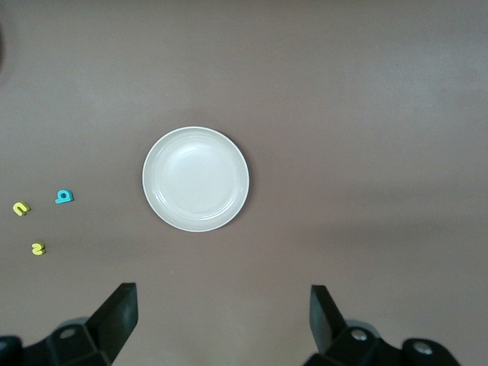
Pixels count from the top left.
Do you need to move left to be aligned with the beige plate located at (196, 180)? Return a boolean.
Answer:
true
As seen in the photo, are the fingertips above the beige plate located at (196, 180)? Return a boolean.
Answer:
false
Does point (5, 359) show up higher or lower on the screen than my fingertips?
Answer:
lower
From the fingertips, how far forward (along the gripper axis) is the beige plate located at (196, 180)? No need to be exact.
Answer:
approximately 41 centimeters
